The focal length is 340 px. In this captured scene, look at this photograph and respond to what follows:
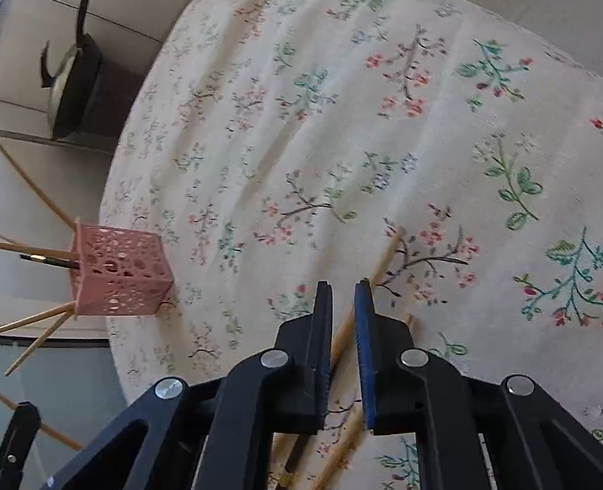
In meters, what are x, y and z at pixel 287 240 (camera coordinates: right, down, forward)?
(-0.010, -0.003, 0.227)

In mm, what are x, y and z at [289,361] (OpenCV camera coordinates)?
(-3, 29, 81)

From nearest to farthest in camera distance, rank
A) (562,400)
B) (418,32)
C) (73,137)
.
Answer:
1. (562,400)
2. (418,32)
3. (73,137)

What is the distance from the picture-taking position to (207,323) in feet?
0.949

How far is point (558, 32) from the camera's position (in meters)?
0.293

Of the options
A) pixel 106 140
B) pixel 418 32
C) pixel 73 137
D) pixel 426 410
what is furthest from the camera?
pixel 106 140

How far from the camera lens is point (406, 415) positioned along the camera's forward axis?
68mm

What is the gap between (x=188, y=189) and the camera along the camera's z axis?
32.6 centimetres

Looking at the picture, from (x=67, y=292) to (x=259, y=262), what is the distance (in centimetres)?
67.8

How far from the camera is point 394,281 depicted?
0.568 feet

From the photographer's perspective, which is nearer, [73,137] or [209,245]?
[209,245]

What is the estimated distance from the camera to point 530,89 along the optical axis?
0.401 ft

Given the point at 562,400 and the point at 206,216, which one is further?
the point at 206,216

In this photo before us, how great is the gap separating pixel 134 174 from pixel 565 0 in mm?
672

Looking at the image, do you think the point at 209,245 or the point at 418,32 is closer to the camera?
the point at 418,32

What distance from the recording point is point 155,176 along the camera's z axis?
0.370 meters

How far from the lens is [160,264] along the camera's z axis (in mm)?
344

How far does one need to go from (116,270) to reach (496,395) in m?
0.325

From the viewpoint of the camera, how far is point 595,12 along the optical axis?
246 millimetres

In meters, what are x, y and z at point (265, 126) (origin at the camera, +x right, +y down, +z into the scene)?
(-0.029, -0.090, 0.249)

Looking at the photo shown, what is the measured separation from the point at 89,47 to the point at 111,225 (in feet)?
2.033

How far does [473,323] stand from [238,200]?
0.191 metres

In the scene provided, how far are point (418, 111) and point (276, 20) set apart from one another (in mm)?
187
